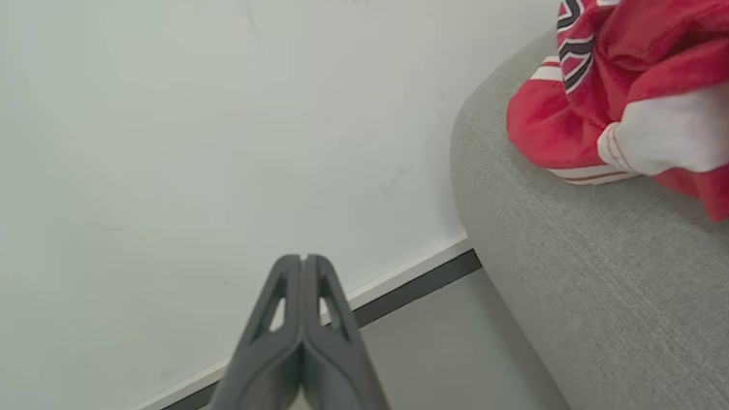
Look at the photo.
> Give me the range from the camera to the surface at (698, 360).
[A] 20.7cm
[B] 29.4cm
[A] 20.7cm
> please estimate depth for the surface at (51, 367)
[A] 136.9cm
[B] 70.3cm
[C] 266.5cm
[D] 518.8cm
[B] 70.3cm
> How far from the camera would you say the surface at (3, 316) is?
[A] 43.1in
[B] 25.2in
[B] 25.2in
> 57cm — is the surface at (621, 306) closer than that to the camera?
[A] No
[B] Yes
[B] Yes
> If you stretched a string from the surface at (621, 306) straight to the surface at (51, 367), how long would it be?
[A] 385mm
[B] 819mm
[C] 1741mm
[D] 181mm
[B] 819mm
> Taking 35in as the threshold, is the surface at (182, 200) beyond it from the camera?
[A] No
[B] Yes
[A] No
